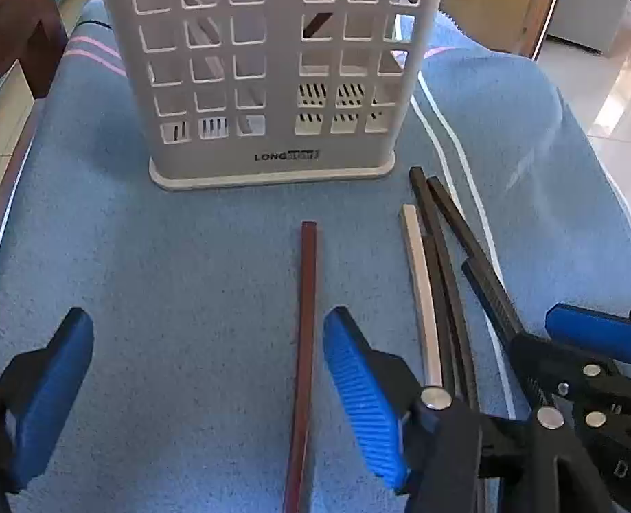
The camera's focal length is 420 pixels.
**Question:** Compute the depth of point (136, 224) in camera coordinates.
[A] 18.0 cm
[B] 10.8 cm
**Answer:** [A]

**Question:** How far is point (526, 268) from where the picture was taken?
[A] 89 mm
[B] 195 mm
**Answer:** [B]

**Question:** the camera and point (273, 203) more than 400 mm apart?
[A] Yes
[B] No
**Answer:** [B]

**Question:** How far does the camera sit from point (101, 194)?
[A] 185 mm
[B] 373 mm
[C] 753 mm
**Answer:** [A]

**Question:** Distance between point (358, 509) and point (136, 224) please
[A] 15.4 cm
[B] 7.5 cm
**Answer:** [A]

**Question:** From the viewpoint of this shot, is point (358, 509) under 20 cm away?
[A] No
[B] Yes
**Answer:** [B]

